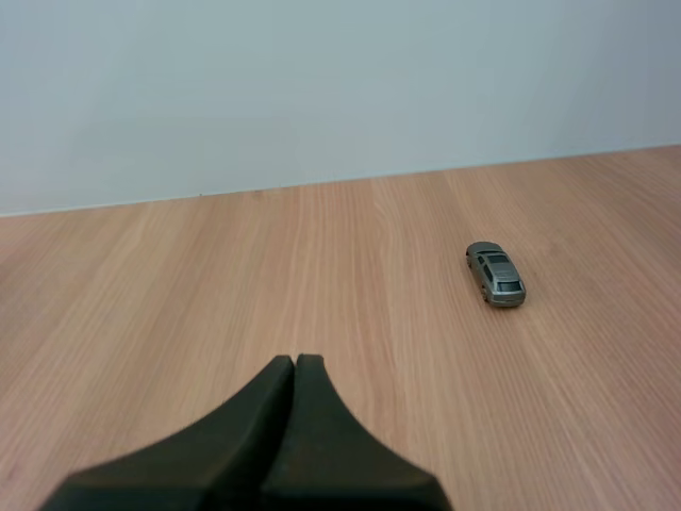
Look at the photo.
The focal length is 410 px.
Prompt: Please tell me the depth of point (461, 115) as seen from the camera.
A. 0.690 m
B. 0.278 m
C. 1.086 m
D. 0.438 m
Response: D.

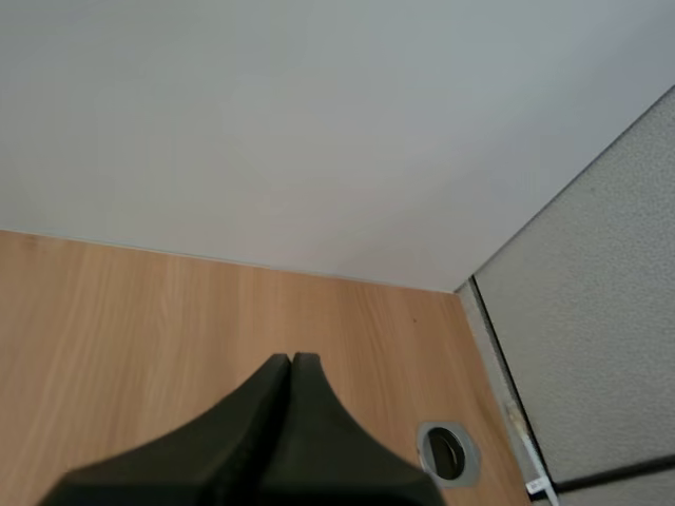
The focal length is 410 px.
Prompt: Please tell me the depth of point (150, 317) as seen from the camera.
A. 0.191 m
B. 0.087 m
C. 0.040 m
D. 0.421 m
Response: D.

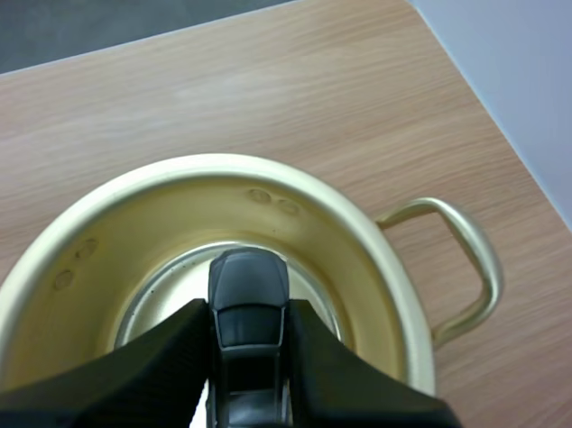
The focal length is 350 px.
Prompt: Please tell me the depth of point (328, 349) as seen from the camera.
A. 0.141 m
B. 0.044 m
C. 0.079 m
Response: C.

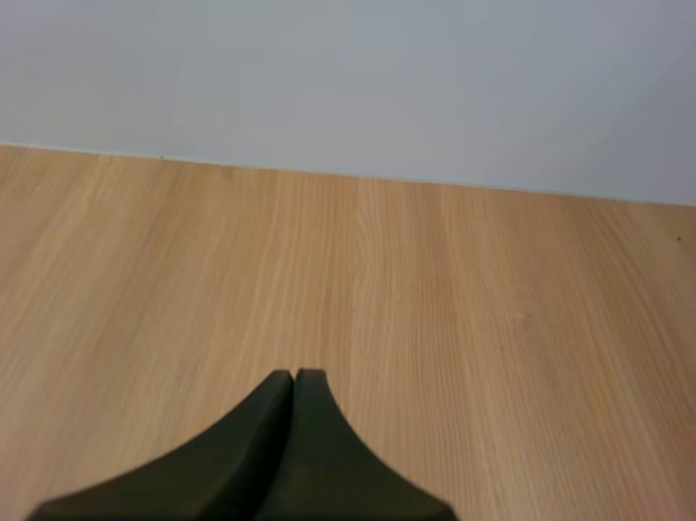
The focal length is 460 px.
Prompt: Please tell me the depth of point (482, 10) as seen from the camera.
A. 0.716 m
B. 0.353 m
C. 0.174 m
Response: B.

